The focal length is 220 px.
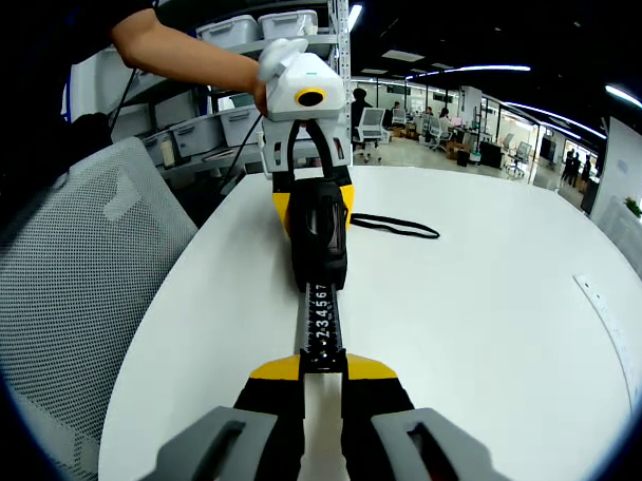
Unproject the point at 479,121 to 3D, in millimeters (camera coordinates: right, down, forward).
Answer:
(3443, -2673, 3455)

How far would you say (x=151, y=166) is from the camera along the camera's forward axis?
0.254 meters

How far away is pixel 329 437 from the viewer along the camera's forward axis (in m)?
0.095

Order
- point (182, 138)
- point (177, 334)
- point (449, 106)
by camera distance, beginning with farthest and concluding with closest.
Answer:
point (449, 106)
point (182, 138)
point (177, 334)

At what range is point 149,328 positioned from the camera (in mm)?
159

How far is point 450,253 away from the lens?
0.233 metres

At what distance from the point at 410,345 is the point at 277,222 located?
0.773ft

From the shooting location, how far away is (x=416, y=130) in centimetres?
466.5

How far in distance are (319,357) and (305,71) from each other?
222 mm

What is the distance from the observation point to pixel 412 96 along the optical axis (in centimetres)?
469.7

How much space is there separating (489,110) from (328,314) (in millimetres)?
6496

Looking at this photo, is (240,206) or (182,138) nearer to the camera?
(240,206)

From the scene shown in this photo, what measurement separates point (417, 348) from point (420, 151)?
481.0cm

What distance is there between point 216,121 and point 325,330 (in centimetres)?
143.1

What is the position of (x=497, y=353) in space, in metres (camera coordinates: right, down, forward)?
(0.145, 0.091, 0.121)

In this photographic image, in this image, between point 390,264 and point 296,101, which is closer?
point 296,101

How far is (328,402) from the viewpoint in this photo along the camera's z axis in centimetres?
11.5

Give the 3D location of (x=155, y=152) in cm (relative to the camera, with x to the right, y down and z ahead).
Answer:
(-112.1, -61.4, 112.3)

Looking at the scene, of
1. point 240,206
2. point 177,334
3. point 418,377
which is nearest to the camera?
point 418,377

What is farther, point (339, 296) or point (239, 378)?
point (339, 296)

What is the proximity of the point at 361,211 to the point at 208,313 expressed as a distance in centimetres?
24.7

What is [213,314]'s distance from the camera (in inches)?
7.02

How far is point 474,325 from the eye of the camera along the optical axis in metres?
0.150
